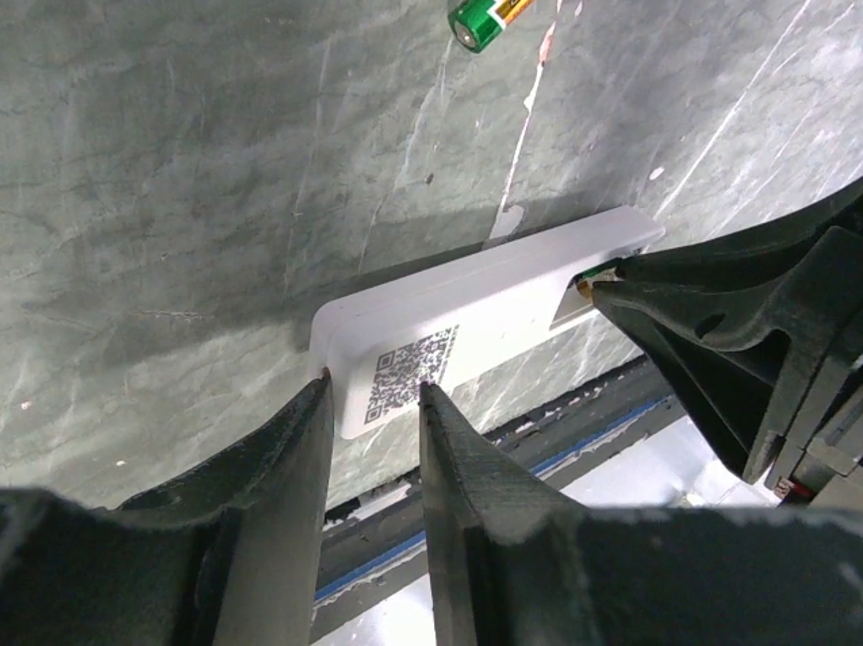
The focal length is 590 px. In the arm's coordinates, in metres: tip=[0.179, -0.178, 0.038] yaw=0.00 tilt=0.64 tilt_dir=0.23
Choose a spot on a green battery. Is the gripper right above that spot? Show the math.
Green battery: pixel (475, 23)
Going straight down, the gripper lands at: (366, 381)
Error right in the image ~ 0.041 m
Error up in the image ~ 0.077 m
Image right, in the arm's axes = (cos(yaw), sin(yaw)) = (cos(0.00), sin(0.00)) = (1.000, 0.000)
Image up, in the arm's axes = (-sin(yaw), cos(yaw)) = (0.000, 1.000)
Move = error right * image right + error up * image up = 0.041 * (1.000, 0.000) + 0.077 * (0.000, 1.000) = (0.041, 0.077) m
Target = tip + move = (0.179, -0.178) + (0.041, 0.077) = (0.220, -0.101) m
Length of the move = sqrt(0.041**2 + 0.077**2) = 0.087 m
Lined up (within 0.02 m)? 0.087 >= 0.02, so no
